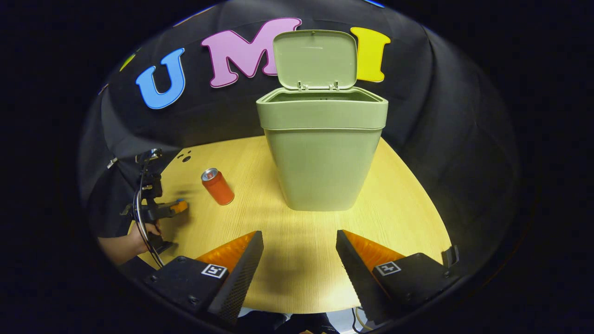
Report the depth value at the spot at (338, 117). 7.0in
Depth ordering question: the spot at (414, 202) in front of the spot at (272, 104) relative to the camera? nope
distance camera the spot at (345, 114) 6.8in
